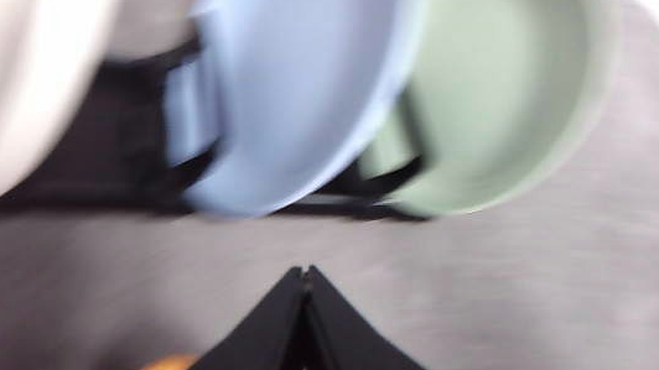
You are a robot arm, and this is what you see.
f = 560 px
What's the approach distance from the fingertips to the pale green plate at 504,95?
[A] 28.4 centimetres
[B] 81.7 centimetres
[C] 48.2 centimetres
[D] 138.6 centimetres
A
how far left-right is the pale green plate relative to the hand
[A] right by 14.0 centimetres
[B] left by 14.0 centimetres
A
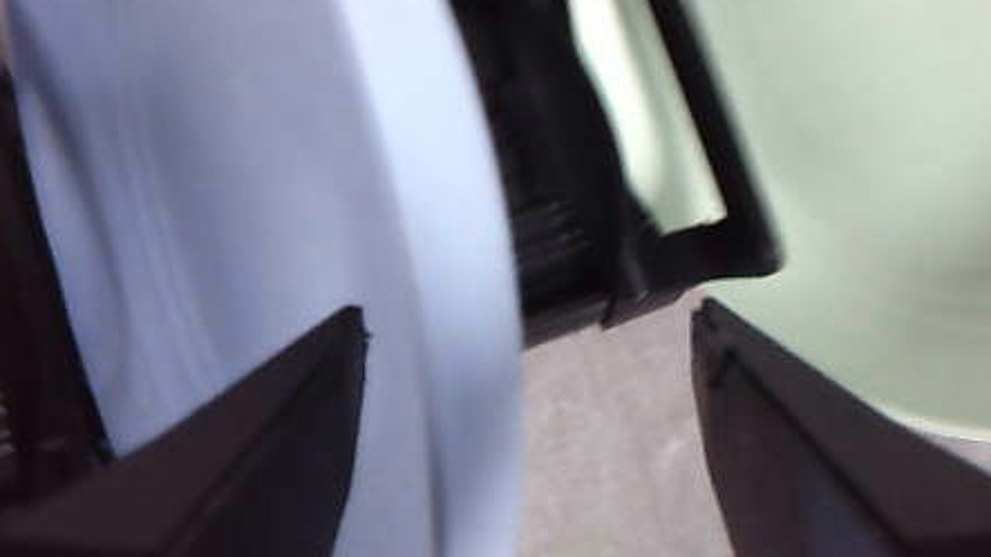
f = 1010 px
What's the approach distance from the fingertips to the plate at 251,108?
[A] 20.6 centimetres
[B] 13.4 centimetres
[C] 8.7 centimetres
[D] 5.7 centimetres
C
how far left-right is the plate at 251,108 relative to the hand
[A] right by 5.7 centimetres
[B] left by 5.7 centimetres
B
